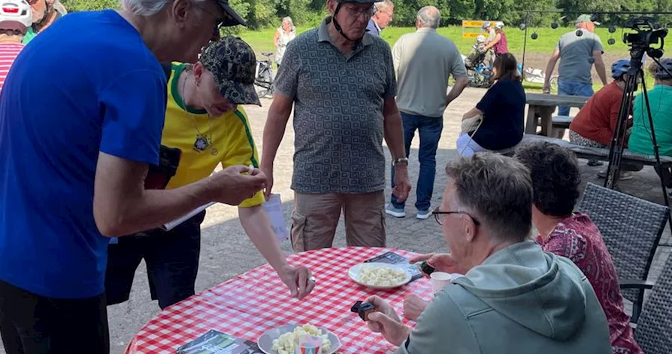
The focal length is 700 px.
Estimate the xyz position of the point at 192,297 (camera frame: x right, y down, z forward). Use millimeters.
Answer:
(-511, 428, 2517)

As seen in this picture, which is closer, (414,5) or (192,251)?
(192,251)

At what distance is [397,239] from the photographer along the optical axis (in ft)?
20.2

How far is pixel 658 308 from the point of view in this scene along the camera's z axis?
8.84ft

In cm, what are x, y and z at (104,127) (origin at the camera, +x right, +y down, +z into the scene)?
(-55, -12, 166)

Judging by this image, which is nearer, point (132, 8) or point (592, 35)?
point (132, 8)

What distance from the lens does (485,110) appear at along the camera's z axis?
21.4 ft

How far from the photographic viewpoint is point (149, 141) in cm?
168

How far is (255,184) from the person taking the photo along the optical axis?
2.14 meters

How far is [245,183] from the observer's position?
2080 mm

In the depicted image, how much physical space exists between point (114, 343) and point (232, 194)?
242 cm

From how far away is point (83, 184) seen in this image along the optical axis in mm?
1763

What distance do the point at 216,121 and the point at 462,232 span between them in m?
1.19

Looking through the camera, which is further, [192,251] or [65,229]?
[192,251]

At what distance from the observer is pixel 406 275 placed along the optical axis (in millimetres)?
2741

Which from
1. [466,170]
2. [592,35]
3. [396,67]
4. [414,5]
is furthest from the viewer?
[414,5]

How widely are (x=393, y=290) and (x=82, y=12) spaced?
149cm

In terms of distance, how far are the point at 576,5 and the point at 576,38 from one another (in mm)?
57009

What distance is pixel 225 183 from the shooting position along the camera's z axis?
6.63 ft

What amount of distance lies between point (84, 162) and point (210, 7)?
1.70 feet

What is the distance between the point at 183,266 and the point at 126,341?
152 centimetres

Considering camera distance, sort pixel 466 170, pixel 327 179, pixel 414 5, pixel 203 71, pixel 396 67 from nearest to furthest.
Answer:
pixel 466 170 → pixel 203 71 → pixel 327 179 → pixel 396 67 → pixel 414 5

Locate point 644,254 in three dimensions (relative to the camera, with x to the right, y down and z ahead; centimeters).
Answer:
(147, 37, 336)
